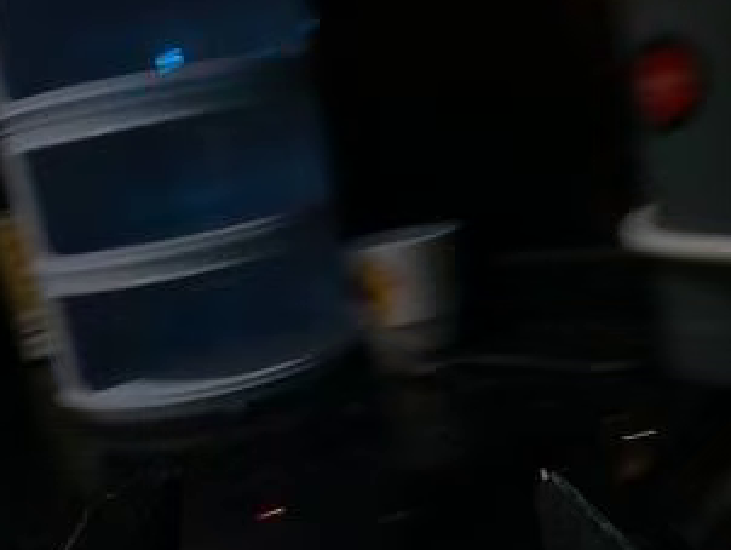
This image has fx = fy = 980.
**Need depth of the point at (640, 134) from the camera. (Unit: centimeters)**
52.2 cm

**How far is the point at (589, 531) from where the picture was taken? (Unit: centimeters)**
9.7 cm

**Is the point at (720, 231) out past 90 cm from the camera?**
no

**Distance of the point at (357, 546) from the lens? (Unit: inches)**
15.9 in

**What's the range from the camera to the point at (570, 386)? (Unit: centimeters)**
56.3 cm

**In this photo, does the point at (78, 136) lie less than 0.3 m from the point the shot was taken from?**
no

